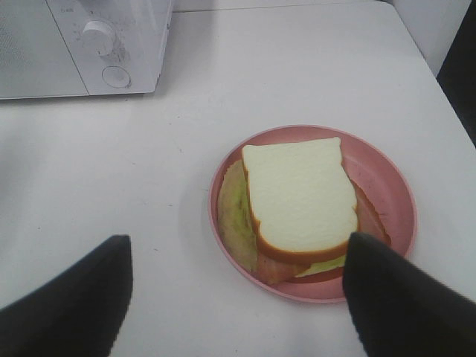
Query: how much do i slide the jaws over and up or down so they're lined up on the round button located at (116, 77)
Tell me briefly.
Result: The move is 0.154 meters left and 0.002 meters up.
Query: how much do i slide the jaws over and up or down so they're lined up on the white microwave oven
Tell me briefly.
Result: The move is 0.206 meters left and 0.041 meters up.
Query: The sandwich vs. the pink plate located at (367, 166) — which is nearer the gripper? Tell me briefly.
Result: The sandwich, it's closer.
